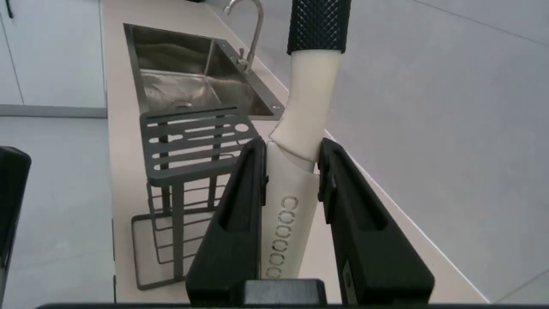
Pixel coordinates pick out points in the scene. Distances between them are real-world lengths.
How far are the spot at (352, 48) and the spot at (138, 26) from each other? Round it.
74cm

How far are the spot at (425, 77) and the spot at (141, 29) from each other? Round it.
90cm

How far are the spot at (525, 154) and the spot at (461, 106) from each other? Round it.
13cm

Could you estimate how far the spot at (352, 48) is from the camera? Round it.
76cm

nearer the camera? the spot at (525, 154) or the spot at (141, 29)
the spot at (525, 154)

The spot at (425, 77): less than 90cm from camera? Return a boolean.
true

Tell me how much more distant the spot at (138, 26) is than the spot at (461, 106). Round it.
44cm

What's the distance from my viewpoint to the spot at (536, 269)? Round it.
46cm

